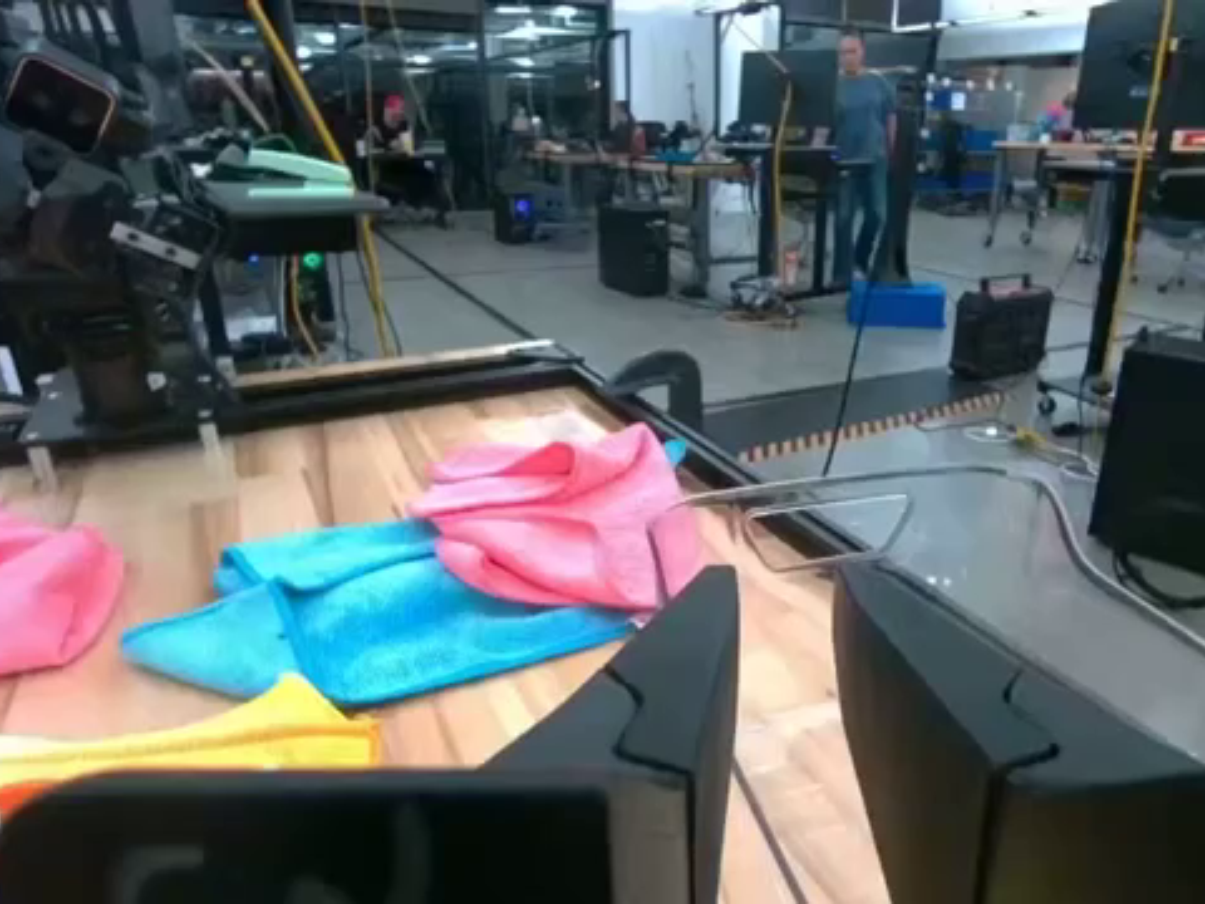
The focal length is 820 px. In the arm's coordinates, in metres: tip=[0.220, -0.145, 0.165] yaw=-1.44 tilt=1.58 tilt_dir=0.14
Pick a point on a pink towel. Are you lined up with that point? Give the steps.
Pink towel: pixel (543, 511)
Going straight down, the gripper lands: below the picture
Error right in the picture ≈ -0.112 m
Error up in the picture ≈ 0.338 m
Picture right, in the arm's axes = (cos(yaw), sin(yaw)) = (cos(-1.44), sin(-1.44)) = (0.130, -0.991)
Picture up, in the arm's axes = (-sin(yaw), cos(yaw)) = (0.991, 0.130)
Move = error right × picture right + error up × picture up = -0.112 × (0.130, -0.991) + 0.338 × (0.991, 0.130) = (0.320, 0.155) m
New position = tip + move = (0.220, -0.145) + (0.320, 0.155) = (0.540, 0.010) m
Distance to move = √(0.320² + 0.155²) = 0.356 m
Lined up (within 0.02 m)? 0.356 ≥ 0.02, so no
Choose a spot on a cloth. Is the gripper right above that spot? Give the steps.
Cloth: pixel (342, 611)
Going straight down, the gripper lands: below the picture
Error right in the picture ≈ -0.192 m
Error up in the picture ≈ 0.246 m
Picture right, in the arm's axes = (cos(yaw), sin(yaw)) = (cos(-1.44), sin(-1.44)) = (0.130, -0.991)
Picture up, in the arm's axes = (-sin(yaw), cos(yaw)) = (0.991, 0.130)
Move = error right × picture right + error up × picture up = -0.192 × (0.130, -0.991) + 0.246 × (0.991, 0.130) = (0.219, 0.222) m
New position = tip + move = (0.220, -0.145) + (0.219, 0.222) = (0.439, 0.077) m
Distance to move = √(0.219² + 0.222²) = 0.312 m
Lined up (within 0.02 m)? 0.312 ≥ 0.02, so no
